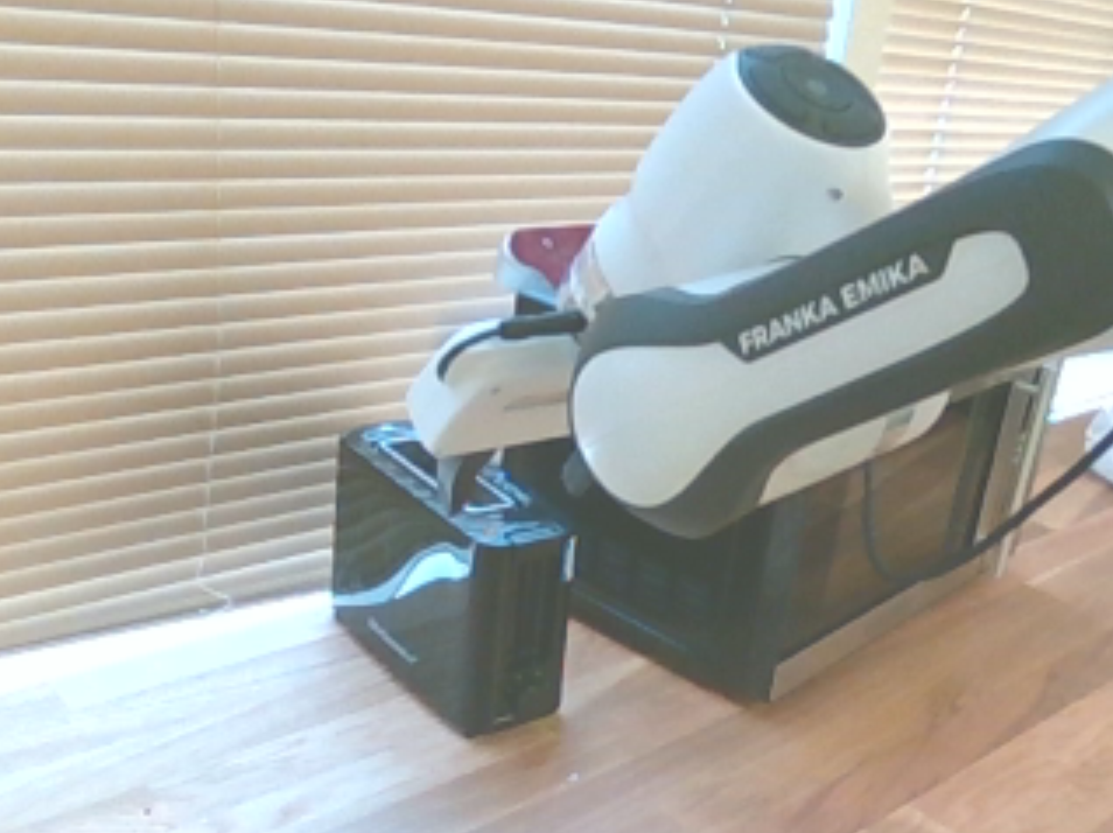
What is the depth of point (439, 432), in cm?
68.8
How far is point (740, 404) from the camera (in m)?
0.511
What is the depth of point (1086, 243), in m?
0.422
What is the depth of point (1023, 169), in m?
0.429
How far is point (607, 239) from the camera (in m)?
0.650
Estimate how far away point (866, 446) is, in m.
0.596
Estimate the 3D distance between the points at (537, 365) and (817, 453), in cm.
17.4
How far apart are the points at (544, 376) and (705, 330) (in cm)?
18.4
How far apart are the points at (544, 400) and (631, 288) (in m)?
0.093
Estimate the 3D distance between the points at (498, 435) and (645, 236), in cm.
14.8
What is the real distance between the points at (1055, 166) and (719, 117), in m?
0.194
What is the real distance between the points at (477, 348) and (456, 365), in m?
0.015
